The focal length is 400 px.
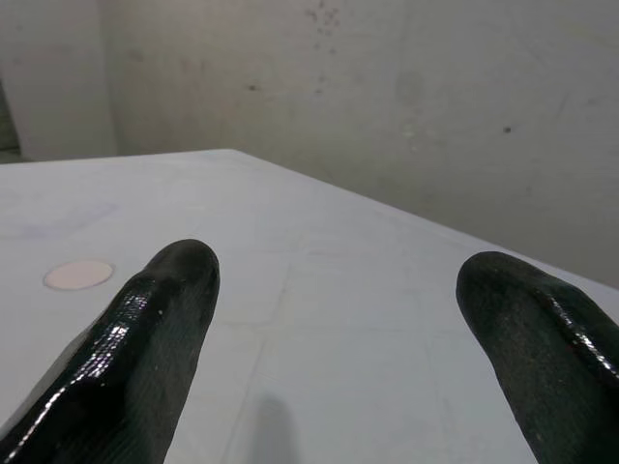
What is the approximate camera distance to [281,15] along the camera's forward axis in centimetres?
83.2

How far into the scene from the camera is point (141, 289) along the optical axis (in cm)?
7.1

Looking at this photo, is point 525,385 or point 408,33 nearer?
point 525,385

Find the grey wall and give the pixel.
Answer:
[388,87]

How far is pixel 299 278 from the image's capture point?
1.126 feet

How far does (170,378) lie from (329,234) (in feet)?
1.214

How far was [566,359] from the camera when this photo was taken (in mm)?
66

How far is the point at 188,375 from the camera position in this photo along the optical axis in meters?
0.083

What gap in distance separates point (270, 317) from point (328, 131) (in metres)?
0.602

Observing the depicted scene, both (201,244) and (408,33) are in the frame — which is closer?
(201,244)

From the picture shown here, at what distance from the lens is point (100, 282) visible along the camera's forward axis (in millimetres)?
314

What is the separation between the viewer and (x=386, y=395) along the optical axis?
0.227 m

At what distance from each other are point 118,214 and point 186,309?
0.419m

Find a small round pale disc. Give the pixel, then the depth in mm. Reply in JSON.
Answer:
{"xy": [77, 275], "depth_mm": 322}

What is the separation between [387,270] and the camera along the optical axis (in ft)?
1.218

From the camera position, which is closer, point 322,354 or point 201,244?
point 201,244

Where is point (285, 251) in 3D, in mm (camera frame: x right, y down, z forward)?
(-28, 20, 389)

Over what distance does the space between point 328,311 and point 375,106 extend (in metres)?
0.563

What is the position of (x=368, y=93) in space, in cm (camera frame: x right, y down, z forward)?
(10.4, -26.9, 76.8)
